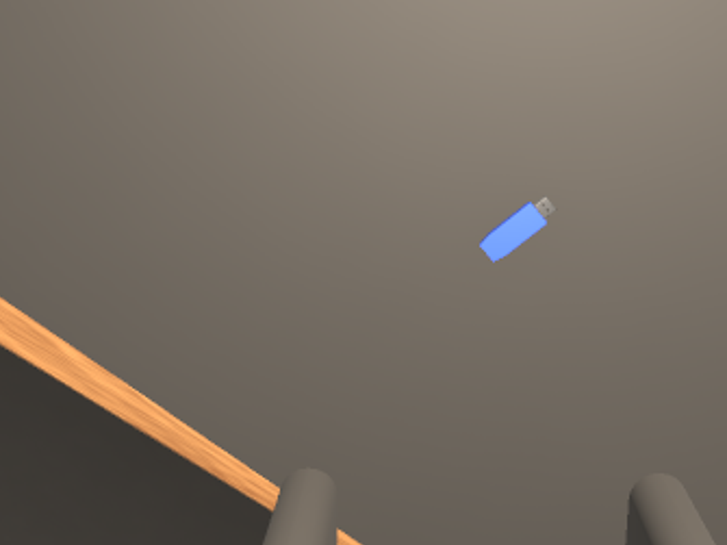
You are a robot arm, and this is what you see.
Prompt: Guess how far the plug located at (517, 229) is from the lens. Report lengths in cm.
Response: The range from the camera to the plug located at (517, 229) is 44.5 cm.

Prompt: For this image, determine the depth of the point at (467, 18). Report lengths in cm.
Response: The image puts the point at (467, 18) at a depth of 43.0 cm.

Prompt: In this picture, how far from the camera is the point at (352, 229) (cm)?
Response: The camera's distance to the point at (352, 229) comes out to 45.7 cm.

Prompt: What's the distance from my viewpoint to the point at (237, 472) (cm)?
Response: The depth of the point at (237, 472) is 49.1 cm.

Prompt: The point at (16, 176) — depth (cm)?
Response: The point at (16, 176) appears at a camera distance of 46.4 cm.

